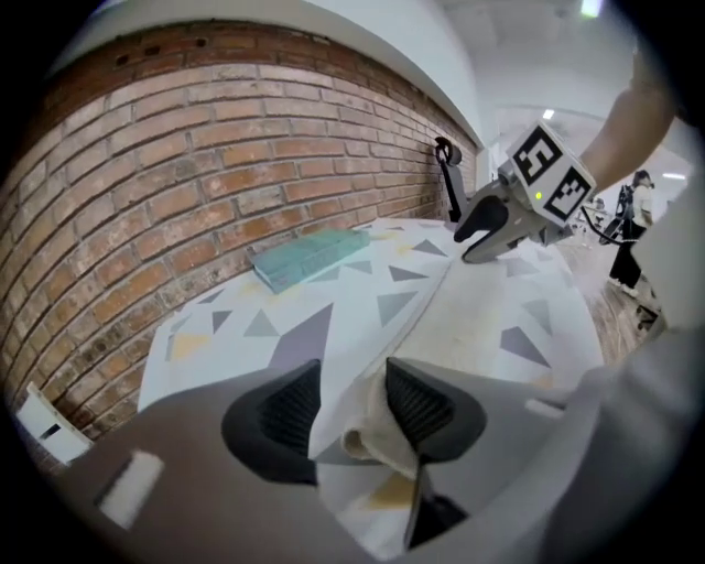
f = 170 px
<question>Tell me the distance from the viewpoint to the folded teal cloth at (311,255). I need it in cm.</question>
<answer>31.1 cm from the camera.</answer>
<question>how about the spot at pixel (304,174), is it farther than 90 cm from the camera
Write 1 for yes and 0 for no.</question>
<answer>0</answer>
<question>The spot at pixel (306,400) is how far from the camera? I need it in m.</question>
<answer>Looks like 0.090 m.</answer>
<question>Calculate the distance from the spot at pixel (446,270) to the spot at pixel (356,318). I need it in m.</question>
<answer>roughly 0.172 m</answer>
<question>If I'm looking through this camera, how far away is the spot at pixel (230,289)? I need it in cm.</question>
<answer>31.3 cm or so.</answer>
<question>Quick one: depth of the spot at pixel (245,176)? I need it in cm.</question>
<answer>The camera is 30.1 cm from the spot at pixel (245,176).</answer>
